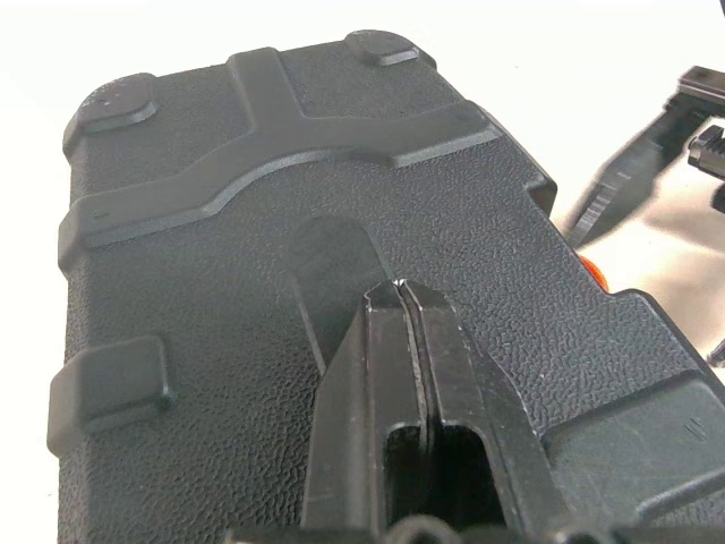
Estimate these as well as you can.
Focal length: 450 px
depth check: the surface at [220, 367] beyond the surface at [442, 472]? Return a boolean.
True
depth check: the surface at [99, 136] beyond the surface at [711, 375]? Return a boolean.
True
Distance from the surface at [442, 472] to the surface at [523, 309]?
2.1 inches.
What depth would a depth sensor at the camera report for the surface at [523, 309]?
4.2 inches.
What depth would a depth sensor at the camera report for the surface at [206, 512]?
3.4 inches.
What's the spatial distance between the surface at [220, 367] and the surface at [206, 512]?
1.1 inches.
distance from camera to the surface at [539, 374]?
3.7 inches.
